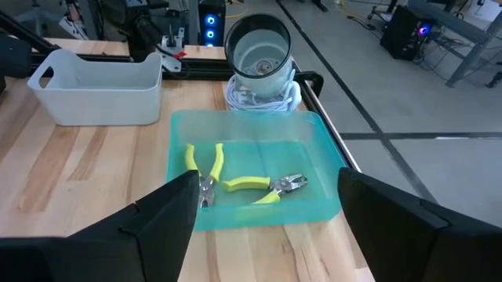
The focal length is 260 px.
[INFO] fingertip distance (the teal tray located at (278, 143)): 37.7 centimeters.
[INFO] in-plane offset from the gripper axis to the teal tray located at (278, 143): Right by 4.3 centimeters, then down by 12.2 centimeters.
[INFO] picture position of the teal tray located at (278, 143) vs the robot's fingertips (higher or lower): Higher.
